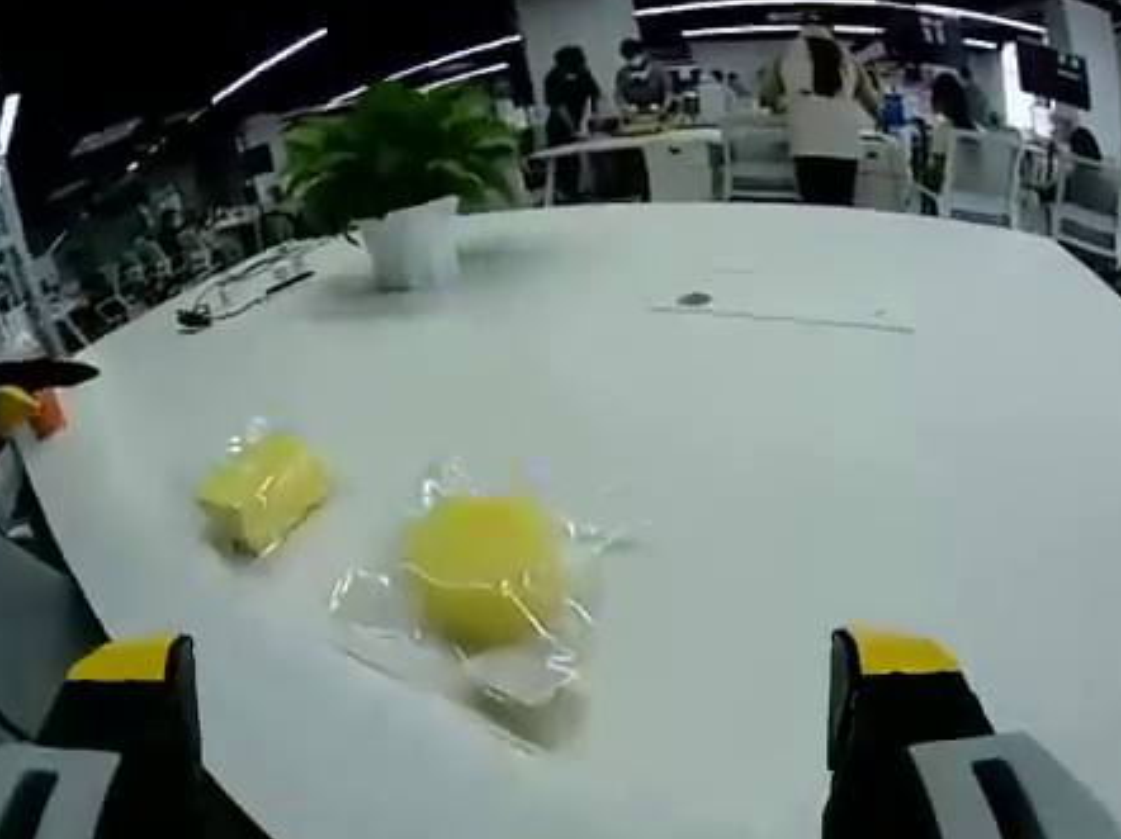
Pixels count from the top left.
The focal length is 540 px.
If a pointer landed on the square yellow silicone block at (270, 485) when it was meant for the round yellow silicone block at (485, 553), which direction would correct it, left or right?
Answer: right
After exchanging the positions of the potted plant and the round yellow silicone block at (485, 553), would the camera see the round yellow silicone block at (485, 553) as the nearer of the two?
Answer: no
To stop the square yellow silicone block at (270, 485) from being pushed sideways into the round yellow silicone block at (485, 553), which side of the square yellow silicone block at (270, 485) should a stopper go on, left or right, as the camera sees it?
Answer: right
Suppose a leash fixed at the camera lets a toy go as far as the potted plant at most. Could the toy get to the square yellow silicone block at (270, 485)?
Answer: yes
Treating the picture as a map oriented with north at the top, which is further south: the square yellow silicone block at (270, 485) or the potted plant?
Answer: the square yellow silicone block
